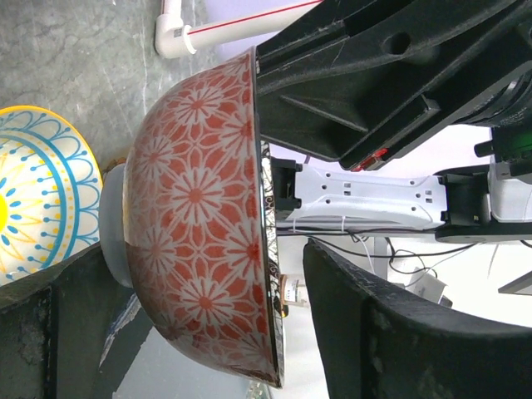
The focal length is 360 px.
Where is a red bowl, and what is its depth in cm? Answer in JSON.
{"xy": [197, 190], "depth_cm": 10.0}
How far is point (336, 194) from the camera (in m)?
0.449
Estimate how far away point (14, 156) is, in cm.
23.2
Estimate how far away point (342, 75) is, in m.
0.148
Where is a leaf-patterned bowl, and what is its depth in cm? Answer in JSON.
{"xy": [21, 187], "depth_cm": 24.2}
